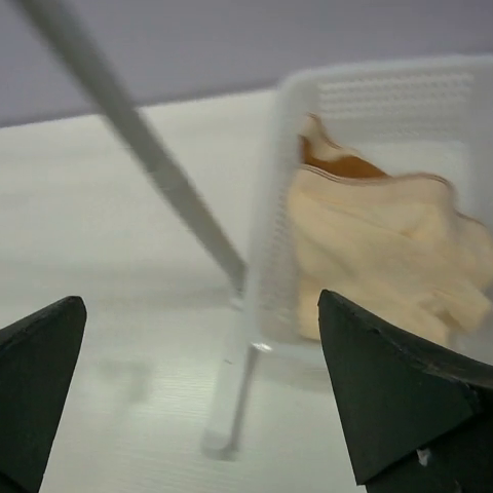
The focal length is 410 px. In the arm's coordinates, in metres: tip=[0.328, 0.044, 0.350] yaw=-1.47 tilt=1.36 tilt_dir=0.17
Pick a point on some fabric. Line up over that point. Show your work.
Fabric: at (382, 240)
Where the gripper would land: (299, 404)
Error right in the image ≈ 0.102 m
Error up in the image ≈ 0.130 m
Image right, in the arm's axes = (cos(yaw), sin(yaw)) = (cos(-1.47), sin(-1.47)) = (0.101, -0.995)
Image up, in the arm's axes = (-sin(yaw), cos(yaw)) = (0.995, 0.101)
Move = error right × image right + error up × image up = 0.102 × (0.101, -0.995) + 0.130 × (0.995, 0.101) = (0.140, -0.088) m
Goal = tip + move = (0.328, 0.044) + (0.140, -0.088) = (0.468, -0.044) m
Length of the move = √(0.140² + (-0.088)²) = 0.165 m
Lined up before the move (within 0.02 m)? 0.165 ≥ 0.02, so no
